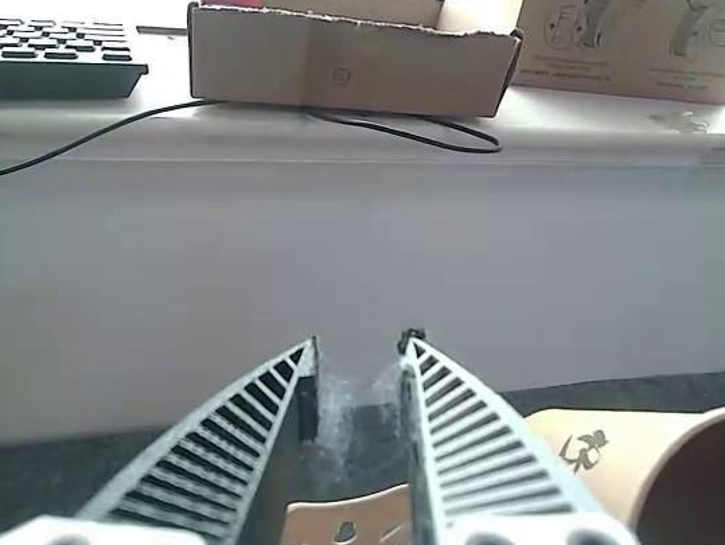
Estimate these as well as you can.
Find the depth of the keyboard seen at 22,41. Measure in cm. Roughly is fine.
Approximately 33 cm.
Find the real distance, not the image one, between the white wall seen at 338,249 and the cardboard box seen at 351,53. Measure in cm. Roughly is fine.
The distance is about 15 cm.
how far is the surface at 57,143 from the keyboard seen at 22,41 in real life
Measure in cm. Roughly is fine.
My estimate is 7 cm.
Work out how far the surface at 106,412 is from the camera's viewpoint. Measure in cm. Roughly is fine.
Roughly 47 cm from the viewpoint.
Quick one: depth of the white wall seen at 338,249 (cm)? Roughly is fine.
It's roughly 44 cm from the lens.
So how far away from us is the cardboard box seen at 351,53 in this picture (cm)? Roughly is fine.
Maybe 33 cm.
Range to the surface at 84,26 (cm)? Roughly is fine.
It's roughly 38 cm from the lens.
How distant is the surface at 84,26 from the surface at 377,542 (cm)? Roughly is fine.
Estimated: 35 cm.
